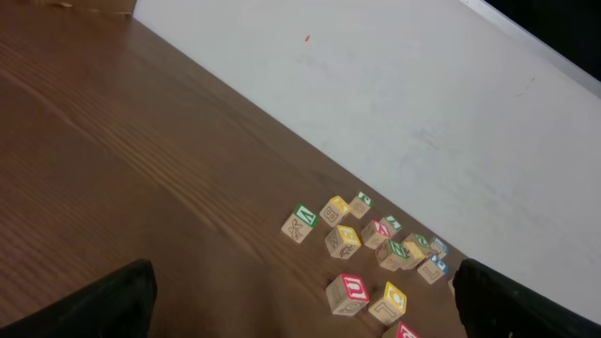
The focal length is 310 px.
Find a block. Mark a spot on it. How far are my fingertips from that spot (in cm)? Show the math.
Where the fingertips would meet: at (299, 277), depth ≈ 9.5 cm
Block: at (347, 295), depth ≈ 31.1 cm
Forward = object depth − fingertip depth = 31.1 − 9.5 = 21.6 cm
Right of the fingertips ≈ 4.7 cm
Down from the fingertips ≈ 9.5 cm
Distance = √(forward² + right² + down²) = √(21.6² + 4.7² + 9.5²) = 24.1 cm
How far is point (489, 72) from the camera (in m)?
0.497
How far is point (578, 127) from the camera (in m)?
0.493
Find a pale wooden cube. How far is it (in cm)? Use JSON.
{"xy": [389, 308], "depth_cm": 34.0}
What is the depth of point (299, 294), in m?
0.316
